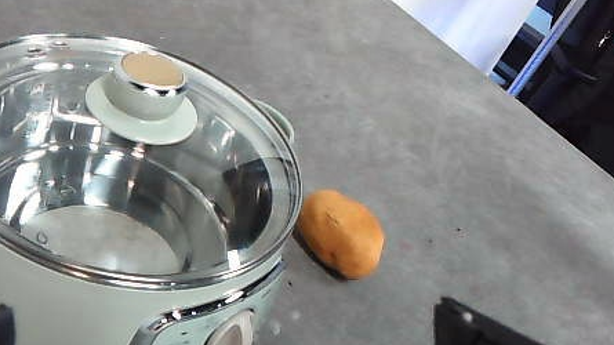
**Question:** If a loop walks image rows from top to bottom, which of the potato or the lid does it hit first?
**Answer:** the lid

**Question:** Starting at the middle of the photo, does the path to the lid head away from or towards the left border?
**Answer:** towards

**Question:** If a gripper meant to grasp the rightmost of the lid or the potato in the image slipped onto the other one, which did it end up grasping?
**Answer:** the lid

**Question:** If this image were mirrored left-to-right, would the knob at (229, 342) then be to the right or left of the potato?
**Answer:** right

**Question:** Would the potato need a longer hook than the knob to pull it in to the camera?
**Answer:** yes

